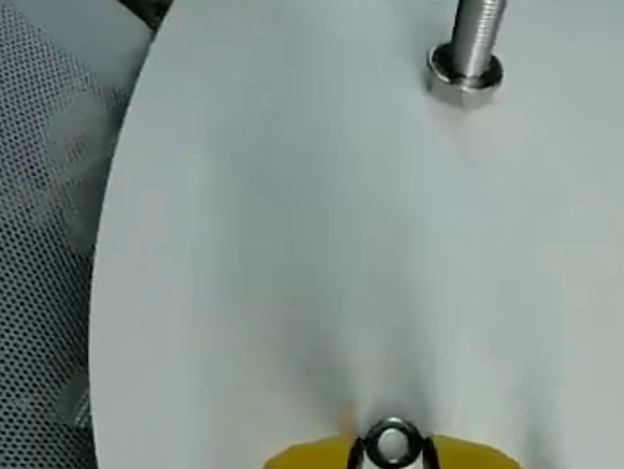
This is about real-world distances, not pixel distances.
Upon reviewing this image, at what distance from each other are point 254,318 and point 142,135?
126 millimetres

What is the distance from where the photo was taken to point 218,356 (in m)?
0.138

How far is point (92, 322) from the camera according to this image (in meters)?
0.153

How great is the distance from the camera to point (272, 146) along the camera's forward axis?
174mm

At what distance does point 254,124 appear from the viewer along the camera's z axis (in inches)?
7.14

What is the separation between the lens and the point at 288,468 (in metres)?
0.081

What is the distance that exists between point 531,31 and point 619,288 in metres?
0.172

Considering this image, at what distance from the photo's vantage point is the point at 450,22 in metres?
0.199

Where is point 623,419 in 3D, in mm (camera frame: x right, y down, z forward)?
(121, 72, 99)

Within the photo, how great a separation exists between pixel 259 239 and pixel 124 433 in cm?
10.2

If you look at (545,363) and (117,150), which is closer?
(545,363)

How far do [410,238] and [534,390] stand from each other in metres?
0.076

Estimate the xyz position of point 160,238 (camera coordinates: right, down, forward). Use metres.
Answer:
(-0.069, 0.000, 0.164)

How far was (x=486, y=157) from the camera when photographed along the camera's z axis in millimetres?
155

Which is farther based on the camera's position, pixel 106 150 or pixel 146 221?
pixel 106 150

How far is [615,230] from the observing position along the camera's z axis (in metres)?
0.132

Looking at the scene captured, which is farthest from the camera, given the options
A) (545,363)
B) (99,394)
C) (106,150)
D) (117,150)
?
(106,150)

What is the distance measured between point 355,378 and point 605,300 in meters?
0.108

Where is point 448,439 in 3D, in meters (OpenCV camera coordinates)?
(0.038, 0.059, 0.093)

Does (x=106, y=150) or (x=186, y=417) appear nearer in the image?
(x=186, y=417)

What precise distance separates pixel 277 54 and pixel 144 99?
0.084 m

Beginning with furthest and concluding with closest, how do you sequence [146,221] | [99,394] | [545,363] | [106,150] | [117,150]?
[106,150]
[117,150]
[146,221]
[99,394]
[545,363]

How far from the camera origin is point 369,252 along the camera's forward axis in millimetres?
145
